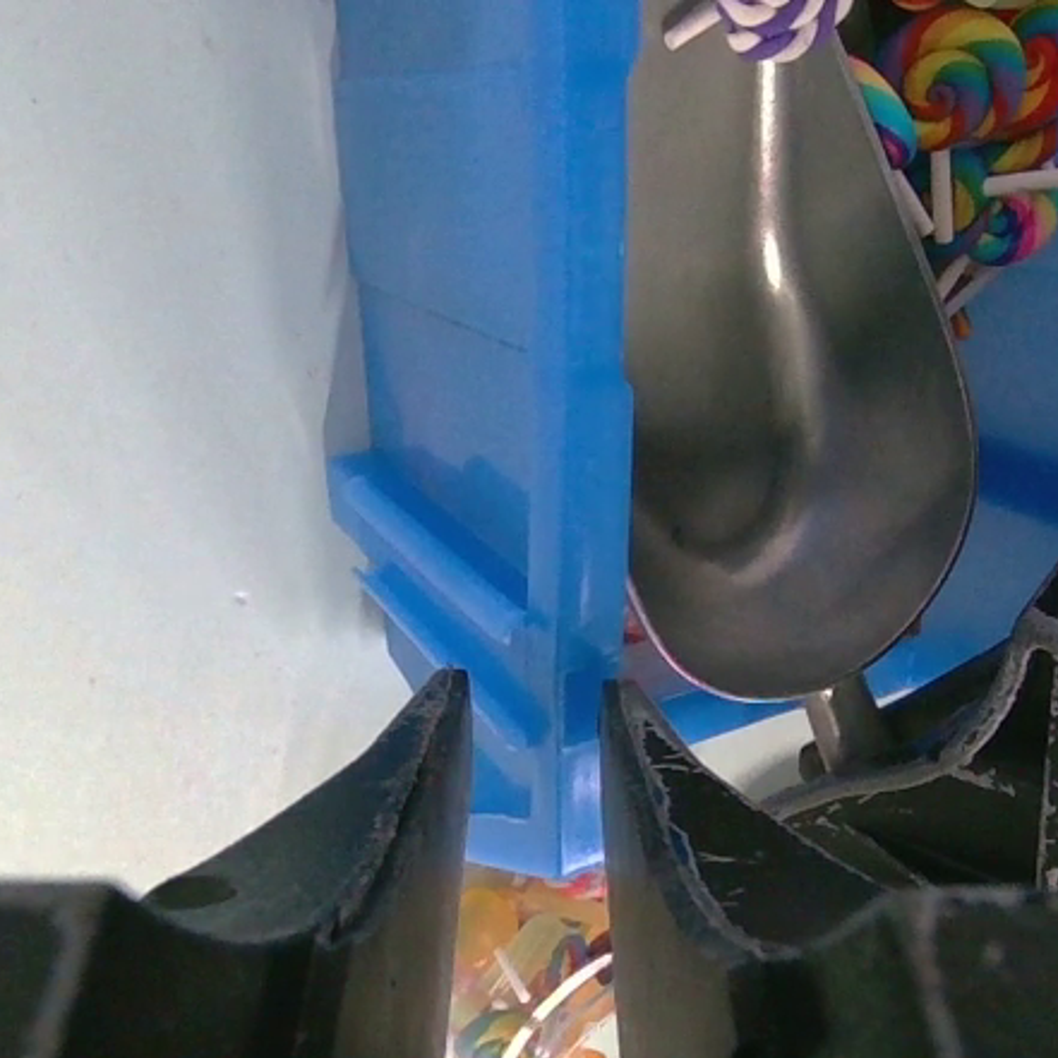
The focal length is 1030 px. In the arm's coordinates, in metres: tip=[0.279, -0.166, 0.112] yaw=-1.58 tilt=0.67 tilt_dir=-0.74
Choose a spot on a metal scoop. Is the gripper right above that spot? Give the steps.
Metal scoop: at (792, 433)
Where the gripper would land: (503, 678)
Error right in the picture ≈ 0.097 m
Error up in the picture ≈ 0.014 m
Picture right, in the arm's axes = (cos(yaw), sin(yaw)) = (cos(-1.58), sin(-1.58)) = (-0.009, -1.000)
Picture up, in the arm's axes = (-sin(yaw), cos(yaw)) = (1.000, -0.009)
Move = error right × picture right + error up × picture up = 0.097 × (-0.009, -1.000) + 0.014 × (1.000, -0.009) = (0.013, -0.097) m
New position = tip + move = (0.279, -0.166) + (0.013, -0.097) = (0.292, -0.263) m
Length of the move = √(0.013² + (-0.097)²) = 0.098 m
Lined up (within 0.02 m)? 0.098 ≥ 0.02, so no
